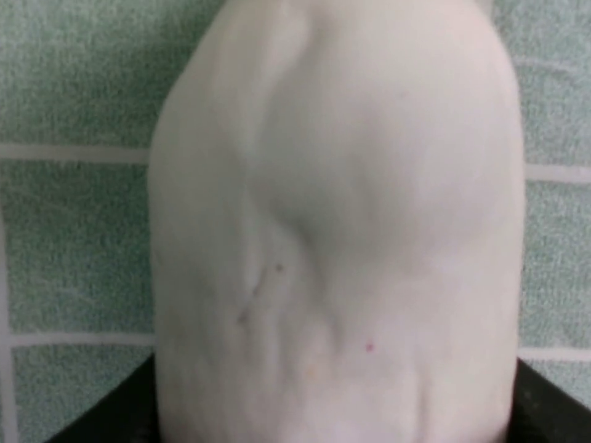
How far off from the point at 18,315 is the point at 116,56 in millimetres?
61

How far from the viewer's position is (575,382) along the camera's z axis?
5.04 inches

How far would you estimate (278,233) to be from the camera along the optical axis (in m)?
0.073

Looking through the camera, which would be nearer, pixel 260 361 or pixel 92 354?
pixel 260 361

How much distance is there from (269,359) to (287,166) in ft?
0.082

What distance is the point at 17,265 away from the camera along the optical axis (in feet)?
0.408

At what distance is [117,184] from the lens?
0.397 feet

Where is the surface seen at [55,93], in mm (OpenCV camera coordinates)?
(-50, -27, 118)

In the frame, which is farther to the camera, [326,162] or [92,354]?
[92,354]

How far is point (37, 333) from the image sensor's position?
0.127 m

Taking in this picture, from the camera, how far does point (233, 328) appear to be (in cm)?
7.4

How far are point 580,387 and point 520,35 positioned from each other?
80 millimetres

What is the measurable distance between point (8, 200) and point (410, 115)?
0.091 meters

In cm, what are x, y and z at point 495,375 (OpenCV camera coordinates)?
(3.1, 2.4, 8.5)

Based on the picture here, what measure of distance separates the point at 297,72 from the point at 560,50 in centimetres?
6.9

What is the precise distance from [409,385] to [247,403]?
2.2 centimetres

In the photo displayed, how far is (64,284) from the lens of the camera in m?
0.125

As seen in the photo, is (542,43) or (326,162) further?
(542,43)

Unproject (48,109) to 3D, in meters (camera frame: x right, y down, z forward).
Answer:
(-0.051, -0.023, 0.118)

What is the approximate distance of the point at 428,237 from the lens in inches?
2.95

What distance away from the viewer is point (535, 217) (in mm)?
121
